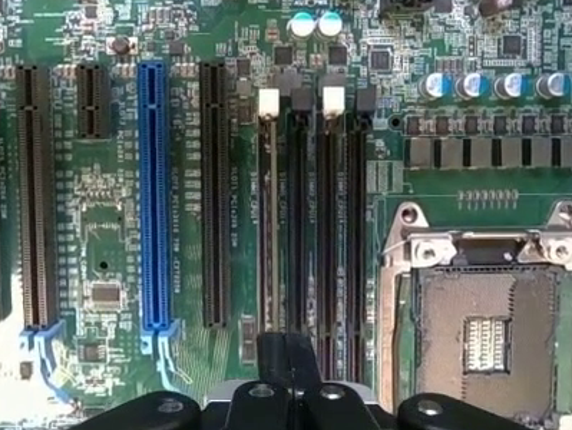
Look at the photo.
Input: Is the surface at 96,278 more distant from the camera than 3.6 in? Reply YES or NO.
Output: YES.
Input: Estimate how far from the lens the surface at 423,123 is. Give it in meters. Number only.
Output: 0.199
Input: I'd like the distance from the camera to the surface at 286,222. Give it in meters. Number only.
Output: 0.198
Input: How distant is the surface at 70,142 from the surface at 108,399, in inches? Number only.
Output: 3.6
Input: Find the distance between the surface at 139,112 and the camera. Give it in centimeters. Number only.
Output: 18.3
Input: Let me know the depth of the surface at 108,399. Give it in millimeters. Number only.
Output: 202
